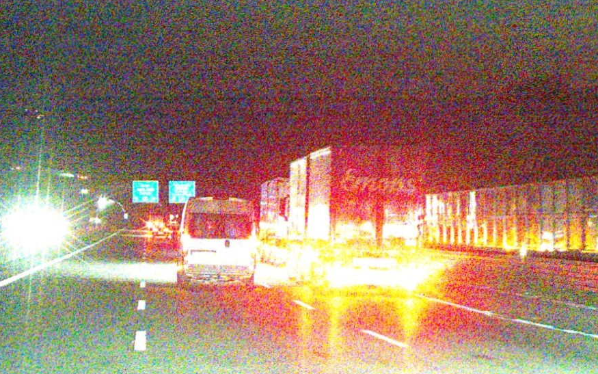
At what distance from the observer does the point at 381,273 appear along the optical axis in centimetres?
6162

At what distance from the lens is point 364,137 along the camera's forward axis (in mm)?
61479

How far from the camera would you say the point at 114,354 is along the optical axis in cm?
2784

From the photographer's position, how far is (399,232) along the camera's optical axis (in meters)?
61.5

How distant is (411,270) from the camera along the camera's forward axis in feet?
203

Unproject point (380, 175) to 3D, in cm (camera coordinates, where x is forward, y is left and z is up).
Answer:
(6149, -213, 29)

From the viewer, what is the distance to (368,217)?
61.5m

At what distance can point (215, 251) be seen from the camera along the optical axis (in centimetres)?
6137

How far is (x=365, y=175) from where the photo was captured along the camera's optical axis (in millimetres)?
61456

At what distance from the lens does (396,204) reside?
61491mm
